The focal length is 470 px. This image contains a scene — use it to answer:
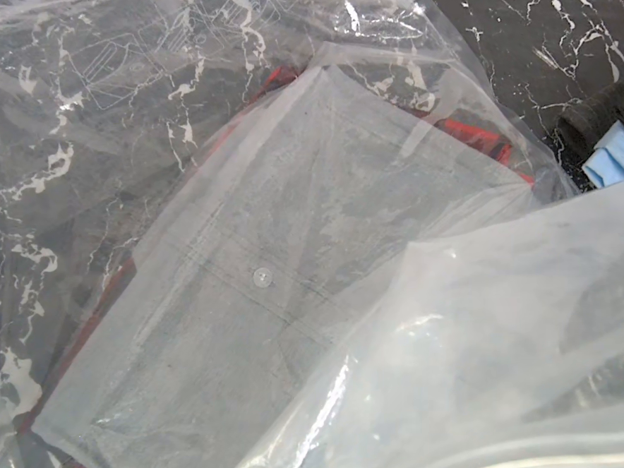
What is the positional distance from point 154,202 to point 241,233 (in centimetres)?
7.1

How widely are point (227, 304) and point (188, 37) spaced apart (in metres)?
0.224

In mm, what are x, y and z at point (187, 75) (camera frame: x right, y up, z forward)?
(-98, 114, 381)

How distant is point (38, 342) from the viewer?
0.277m

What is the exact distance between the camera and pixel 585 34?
1.532 feet

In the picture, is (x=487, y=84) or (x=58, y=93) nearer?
(x=58, y=93)

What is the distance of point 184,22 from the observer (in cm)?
40.4

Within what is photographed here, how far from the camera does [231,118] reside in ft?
1.179

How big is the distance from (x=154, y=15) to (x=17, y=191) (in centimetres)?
17.6

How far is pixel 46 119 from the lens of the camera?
1.138ft

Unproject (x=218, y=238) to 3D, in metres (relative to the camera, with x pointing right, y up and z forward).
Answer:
(-0.060, -0.004, 0.300)

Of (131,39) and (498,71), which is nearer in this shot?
(131,39)

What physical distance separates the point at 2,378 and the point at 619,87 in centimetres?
51.6

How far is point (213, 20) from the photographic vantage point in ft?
1.343

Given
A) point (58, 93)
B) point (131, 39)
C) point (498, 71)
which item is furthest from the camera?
point (498, 71)

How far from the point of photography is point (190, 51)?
0.391 metres

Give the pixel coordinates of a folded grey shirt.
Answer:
(268, 308)

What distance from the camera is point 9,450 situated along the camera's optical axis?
0.822ft
